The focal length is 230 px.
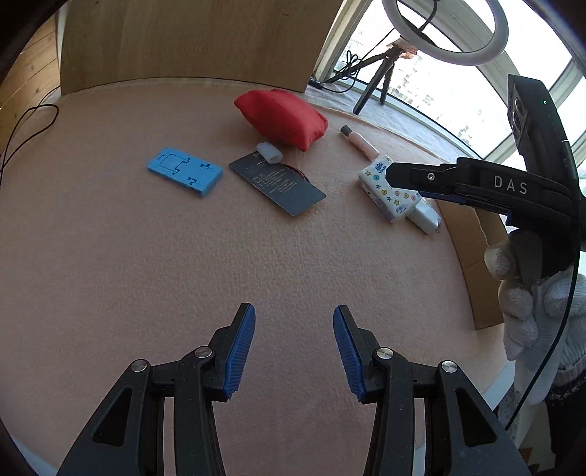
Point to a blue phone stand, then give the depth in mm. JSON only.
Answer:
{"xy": [185, 175], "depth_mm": 190}

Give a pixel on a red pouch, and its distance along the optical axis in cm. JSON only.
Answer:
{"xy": [282, 117], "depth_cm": 21.8}

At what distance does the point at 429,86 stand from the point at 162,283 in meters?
0.80

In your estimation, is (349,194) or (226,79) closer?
(349,194)

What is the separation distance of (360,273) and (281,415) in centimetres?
14.8

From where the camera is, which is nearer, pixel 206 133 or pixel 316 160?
pixel 206 133

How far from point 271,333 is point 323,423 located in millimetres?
90

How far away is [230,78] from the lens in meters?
0.31

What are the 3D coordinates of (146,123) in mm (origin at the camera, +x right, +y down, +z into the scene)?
(-191, -163, 211)

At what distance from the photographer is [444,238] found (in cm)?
30.0

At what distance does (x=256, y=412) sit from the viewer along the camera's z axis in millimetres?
132

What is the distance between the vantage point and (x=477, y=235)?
0.26 metres

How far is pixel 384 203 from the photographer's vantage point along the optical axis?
9.77 inches

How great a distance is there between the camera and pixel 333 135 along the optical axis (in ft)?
1.02

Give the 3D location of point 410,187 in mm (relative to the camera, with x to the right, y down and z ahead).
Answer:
(81, -43, 137)

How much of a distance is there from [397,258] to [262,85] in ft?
1.21

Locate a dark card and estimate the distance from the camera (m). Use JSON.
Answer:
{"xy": [277, 183], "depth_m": 0.223}

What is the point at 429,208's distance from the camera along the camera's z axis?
0.909 feet

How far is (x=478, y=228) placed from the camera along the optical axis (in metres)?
0.25

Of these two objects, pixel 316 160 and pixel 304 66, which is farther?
pixel 304 66
